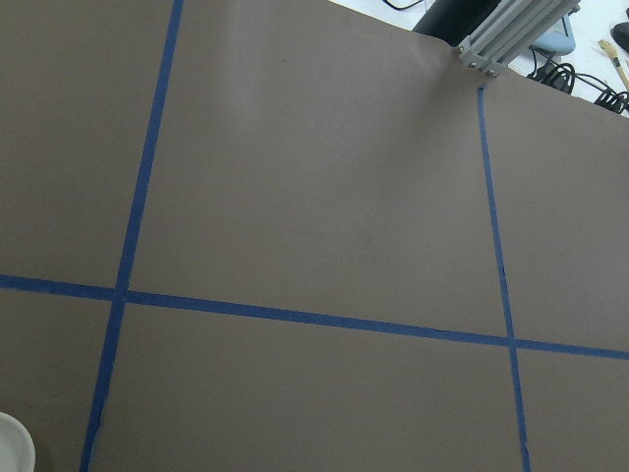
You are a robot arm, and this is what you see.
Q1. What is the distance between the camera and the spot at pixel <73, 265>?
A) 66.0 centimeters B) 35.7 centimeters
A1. B

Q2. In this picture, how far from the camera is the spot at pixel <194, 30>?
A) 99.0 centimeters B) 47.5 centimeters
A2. B

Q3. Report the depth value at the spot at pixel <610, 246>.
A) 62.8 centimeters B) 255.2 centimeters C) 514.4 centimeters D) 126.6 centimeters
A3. A

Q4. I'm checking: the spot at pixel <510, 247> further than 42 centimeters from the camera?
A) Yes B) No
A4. A

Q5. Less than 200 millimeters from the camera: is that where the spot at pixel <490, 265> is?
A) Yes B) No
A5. B

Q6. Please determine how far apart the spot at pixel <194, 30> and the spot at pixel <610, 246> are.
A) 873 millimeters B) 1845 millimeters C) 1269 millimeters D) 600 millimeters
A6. D

